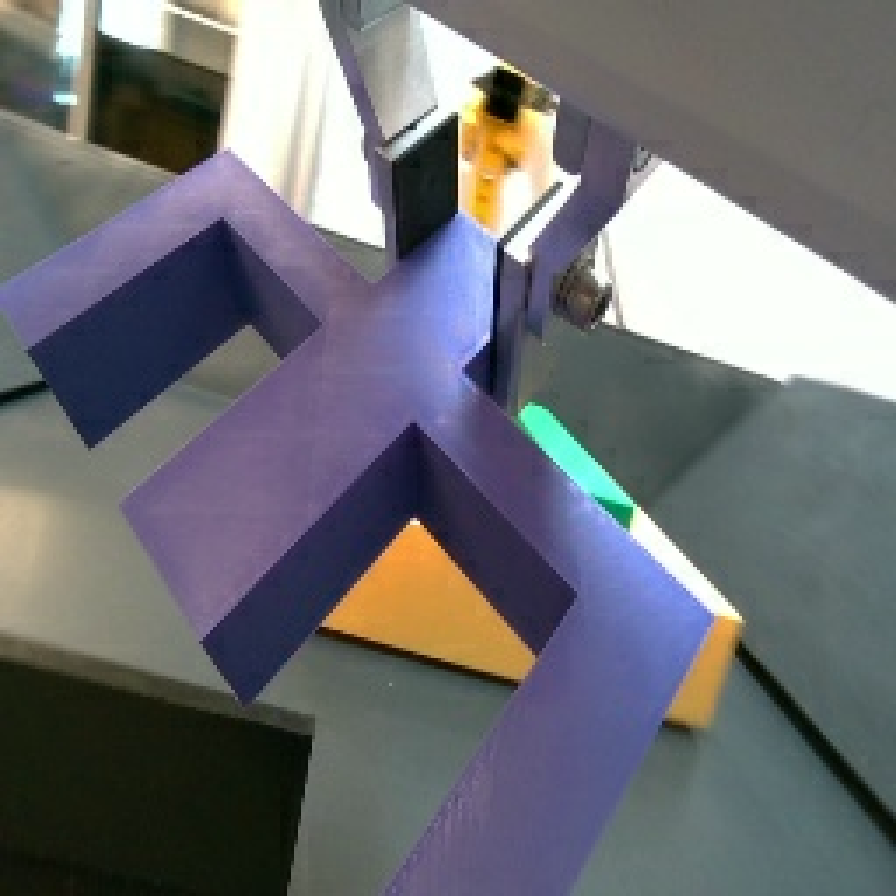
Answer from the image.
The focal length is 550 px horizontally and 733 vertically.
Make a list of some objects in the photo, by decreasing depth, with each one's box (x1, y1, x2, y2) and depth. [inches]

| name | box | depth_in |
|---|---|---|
| yellow robot | [462, 66, 556, 234] | 22.3 |
| green block | [518, 402, 637, 528] | 15.8 |
| orange block | [322, 511, 742, 728] | 10.5 |

